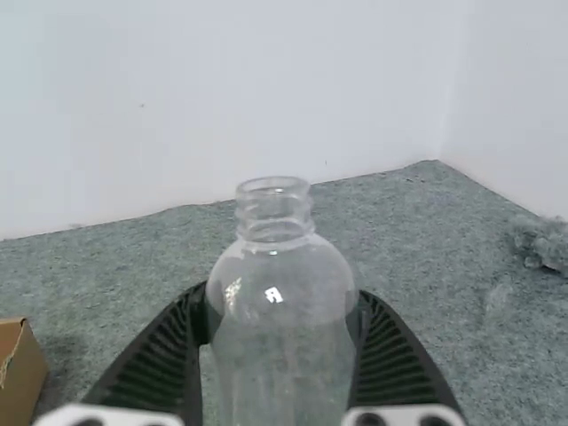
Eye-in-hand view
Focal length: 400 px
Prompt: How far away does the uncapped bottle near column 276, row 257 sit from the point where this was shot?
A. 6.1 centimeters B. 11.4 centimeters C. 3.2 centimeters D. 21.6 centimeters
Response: B.

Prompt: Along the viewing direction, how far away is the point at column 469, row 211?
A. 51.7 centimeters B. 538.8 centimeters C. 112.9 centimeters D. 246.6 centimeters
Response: A.

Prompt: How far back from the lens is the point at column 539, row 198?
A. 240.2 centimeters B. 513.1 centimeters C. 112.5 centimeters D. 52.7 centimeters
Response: D.

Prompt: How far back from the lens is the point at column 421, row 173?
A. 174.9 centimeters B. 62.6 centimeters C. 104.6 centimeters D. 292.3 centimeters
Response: B.

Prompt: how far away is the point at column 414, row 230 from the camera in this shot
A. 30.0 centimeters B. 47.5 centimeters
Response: B.

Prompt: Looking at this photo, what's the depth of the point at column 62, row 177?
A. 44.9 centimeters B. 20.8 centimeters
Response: A.

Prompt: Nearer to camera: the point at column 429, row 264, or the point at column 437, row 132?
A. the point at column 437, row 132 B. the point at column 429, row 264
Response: B.

